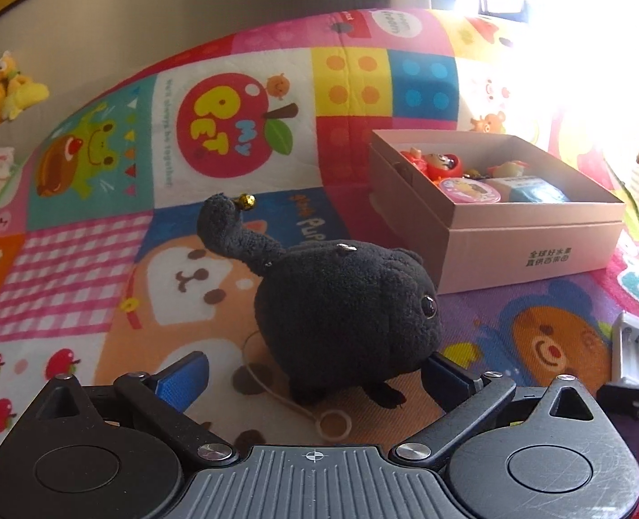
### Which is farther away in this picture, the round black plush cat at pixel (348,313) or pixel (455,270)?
pixel (455,270)

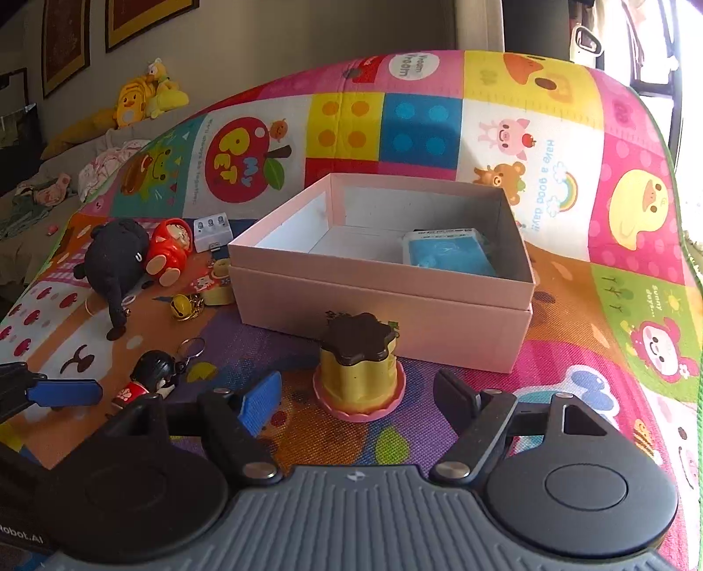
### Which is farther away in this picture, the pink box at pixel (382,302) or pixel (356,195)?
pixel (356,195)

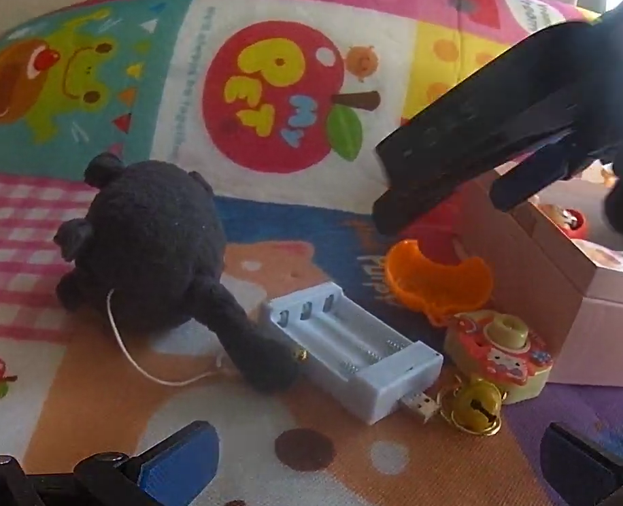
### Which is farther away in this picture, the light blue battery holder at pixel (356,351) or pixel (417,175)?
the light blue battery holder at pixel (356,351)

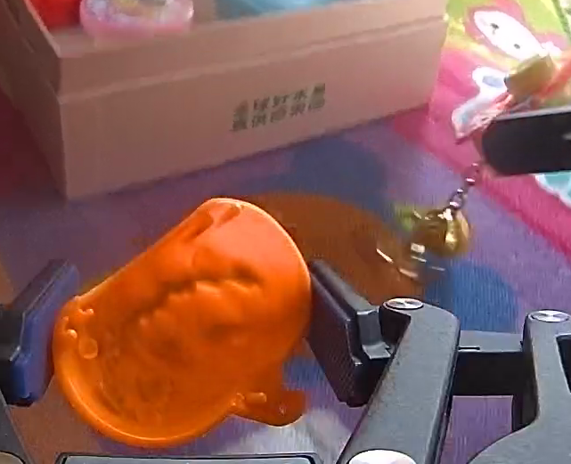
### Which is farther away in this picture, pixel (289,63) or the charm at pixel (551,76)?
pixel (289,63)

